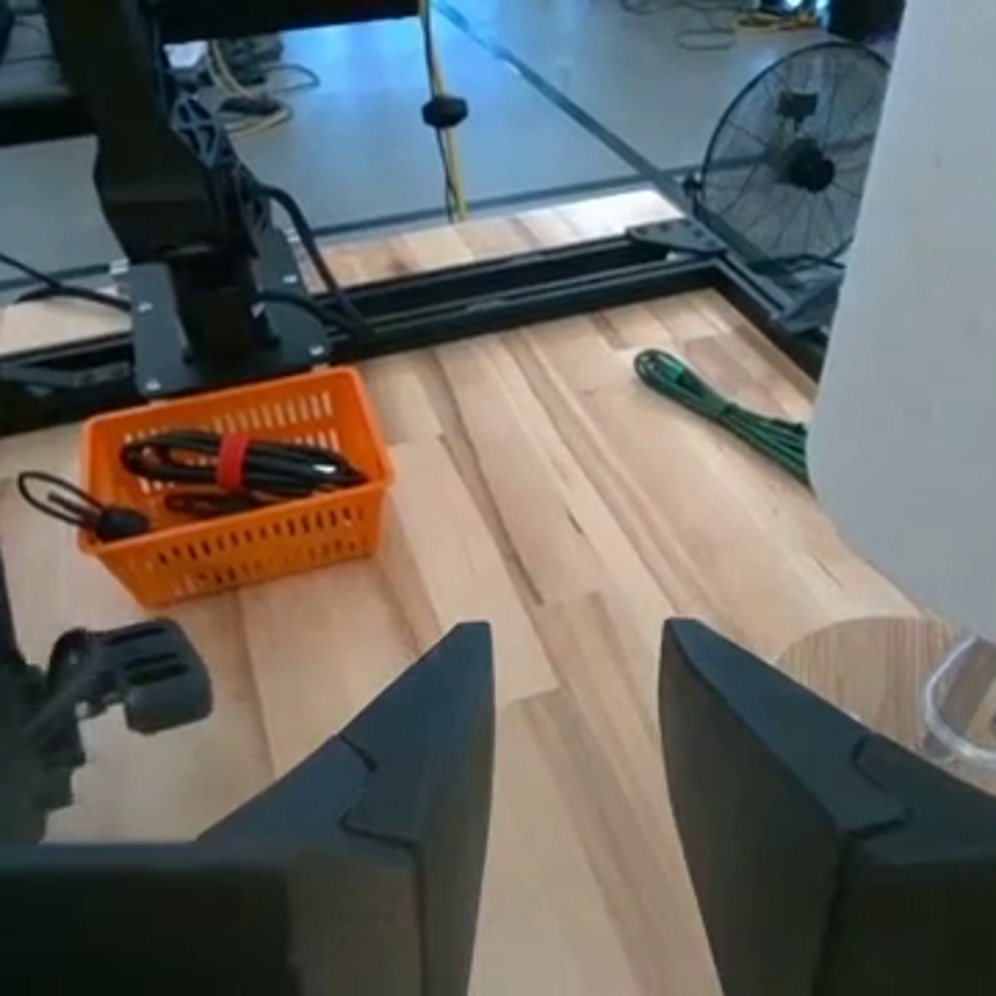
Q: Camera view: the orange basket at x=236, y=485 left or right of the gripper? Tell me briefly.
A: To reach the orange basket at x=236, y=485, the hand has to go left.
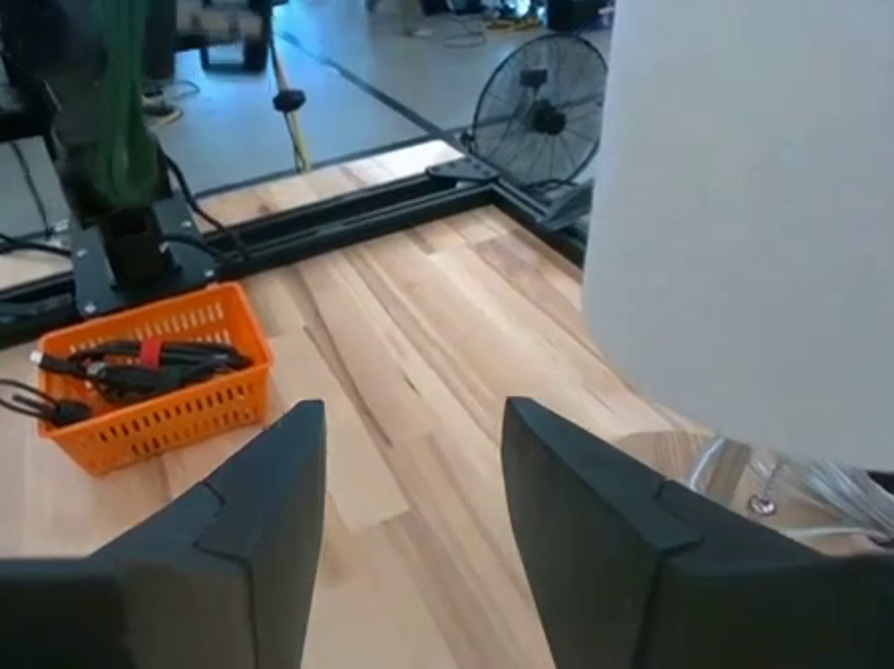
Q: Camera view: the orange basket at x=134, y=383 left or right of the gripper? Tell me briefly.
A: To reach the orange basket at x=134, y=383, the hand has to go left.
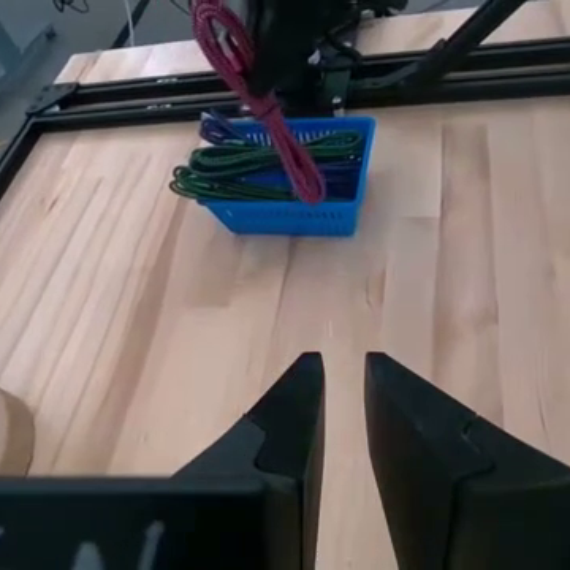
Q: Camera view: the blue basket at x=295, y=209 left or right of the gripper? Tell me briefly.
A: To reach the blue basket at x=295, y=209, the hand has to go left.
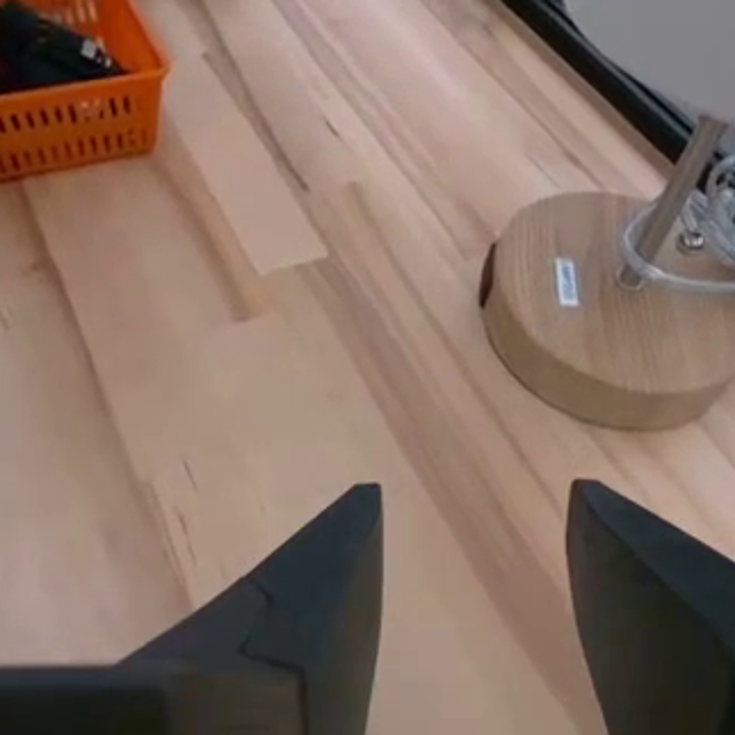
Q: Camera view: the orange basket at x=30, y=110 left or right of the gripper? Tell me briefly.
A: To reach the orange basket at x=30, y=110, the hand has to go left.
